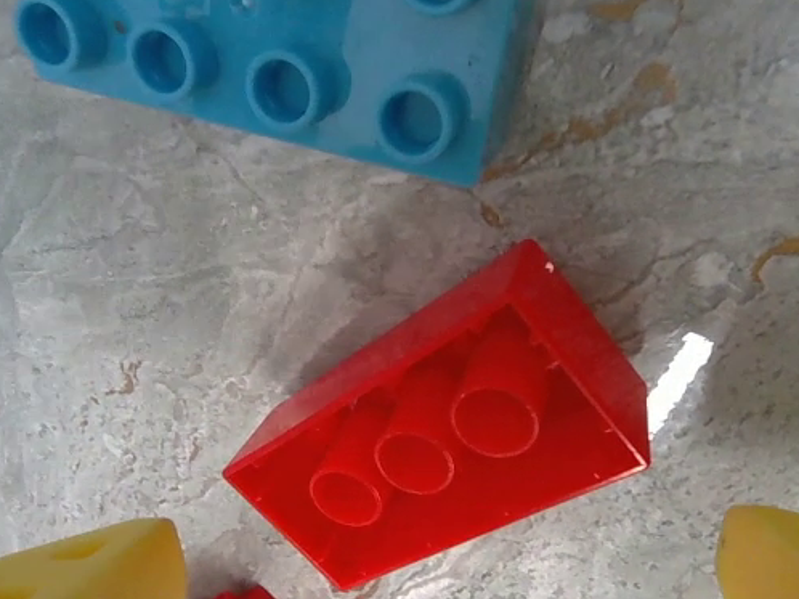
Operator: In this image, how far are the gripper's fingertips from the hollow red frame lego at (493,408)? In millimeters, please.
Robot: About 23mm
